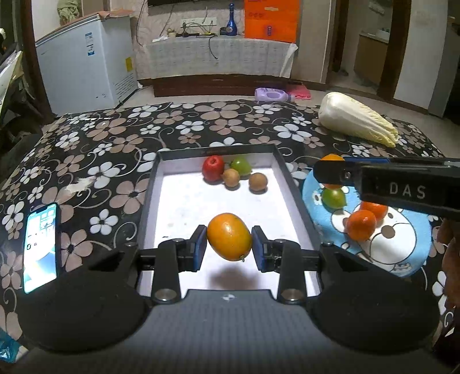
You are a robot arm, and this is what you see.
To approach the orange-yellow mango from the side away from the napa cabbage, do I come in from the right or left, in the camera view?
left
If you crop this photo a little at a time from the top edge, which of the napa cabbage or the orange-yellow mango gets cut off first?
the napa cabbage
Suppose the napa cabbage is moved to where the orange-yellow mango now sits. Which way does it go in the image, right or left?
left
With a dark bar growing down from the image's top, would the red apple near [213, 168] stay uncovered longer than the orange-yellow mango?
no
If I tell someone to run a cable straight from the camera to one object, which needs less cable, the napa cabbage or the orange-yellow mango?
the orange-yellow mango
